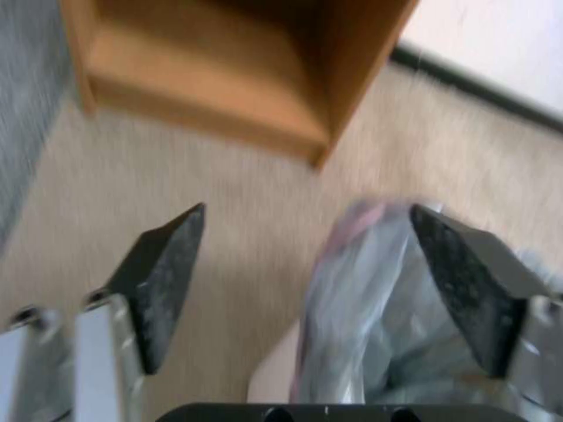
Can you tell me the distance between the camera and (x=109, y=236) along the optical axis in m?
0.378

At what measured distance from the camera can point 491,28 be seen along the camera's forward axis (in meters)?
0.784

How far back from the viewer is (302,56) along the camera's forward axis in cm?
57.1

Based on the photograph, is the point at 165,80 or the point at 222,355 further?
the point at 165,80

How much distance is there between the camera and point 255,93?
484 millimetres

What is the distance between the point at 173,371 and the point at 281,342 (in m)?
0.144

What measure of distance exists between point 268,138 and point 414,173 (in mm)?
390

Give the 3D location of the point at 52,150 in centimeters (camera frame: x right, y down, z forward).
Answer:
(-31.9, -6.3, 39.4)

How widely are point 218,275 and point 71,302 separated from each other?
17.5cm

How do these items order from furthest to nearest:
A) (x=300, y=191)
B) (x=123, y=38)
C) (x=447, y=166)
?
(x=447, y=166) → (x=300, y=191) → (x=123, y=38)

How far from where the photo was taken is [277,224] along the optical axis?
48.3cm

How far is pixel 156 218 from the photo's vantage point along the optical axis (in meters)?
0.410

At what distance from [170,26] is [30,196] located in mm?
277

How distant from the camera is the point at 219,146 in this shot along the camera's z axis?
1.637ft

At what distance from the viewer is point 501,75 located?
2.942 feet

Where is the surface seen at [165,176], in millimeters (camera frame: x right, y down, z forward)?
(-179, -39, 440)

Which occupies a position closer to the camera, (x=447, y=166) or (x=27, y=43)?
(x=27, y=43)

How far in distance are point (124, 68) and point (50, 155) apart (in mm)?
134

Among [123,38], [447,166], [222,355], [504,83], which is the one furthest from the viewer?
[504,83]

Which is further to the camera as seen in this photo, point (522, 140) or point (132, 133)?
point (522, 140)

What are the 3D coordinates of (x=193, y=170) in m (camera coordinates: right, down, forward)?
(-0.142, -0.048, 0.463)

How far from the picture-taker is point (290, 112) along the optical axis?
49.7 cm

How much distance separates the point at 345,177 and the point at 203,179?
0.286m
